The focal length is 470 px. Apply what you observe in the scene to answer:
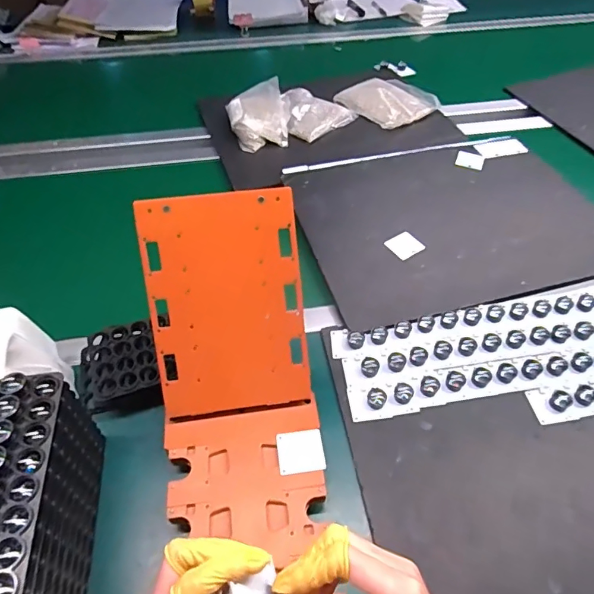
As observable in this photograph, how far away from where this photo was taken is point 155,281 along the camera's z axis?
487mm

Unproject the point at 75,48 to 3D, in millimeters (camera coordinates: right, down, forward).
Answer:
(-582, -654, 1242)

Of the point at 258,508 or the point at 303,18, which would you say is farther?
the point at 303,18

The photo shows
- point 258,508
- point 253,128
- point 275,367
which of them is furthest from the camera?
point 253,128

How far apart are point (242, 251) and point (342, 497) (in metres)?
0.28

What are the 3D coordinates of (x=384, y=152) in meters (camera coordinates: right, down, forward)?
(0.166, -0.275, 0.901)

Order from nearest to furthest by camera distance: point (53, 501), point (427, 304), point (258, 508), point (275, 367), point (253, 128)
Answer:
1. point (53, 501)
2. point (258, 508)
3. point (275, 367)
4. point (427, 304)
5. point (253, 128)

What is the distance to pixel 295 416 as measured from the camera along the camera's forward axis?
526 millimetres

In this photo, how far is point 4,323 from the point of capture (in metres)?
0.51

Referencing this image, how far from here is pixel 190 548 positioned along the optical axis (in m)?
0.30

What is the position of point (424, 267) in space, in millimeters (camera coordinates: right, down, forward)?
(191, -44, 707)

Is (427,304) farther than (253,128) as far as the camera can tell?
No

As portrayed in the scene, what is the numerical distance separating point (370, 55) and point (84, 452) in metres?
1.29

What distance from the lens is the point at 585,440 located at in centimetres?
54.0

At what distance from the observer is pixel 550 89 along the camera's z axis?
1.07 m

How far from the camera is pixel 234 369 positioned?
516 millimetres

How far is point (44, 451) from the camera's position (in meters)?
0.40

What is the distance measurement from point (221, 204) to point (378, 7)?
4.268 ft

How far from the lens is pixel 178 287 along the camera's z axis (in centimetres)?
49.0

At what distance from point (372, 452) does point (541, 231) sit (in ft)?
1.50

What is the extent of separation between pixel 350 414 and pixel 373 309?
165 mm

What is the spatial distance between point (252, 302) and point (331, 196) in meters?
0.38

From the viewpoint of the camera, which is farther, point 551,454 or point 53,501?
point 551,454
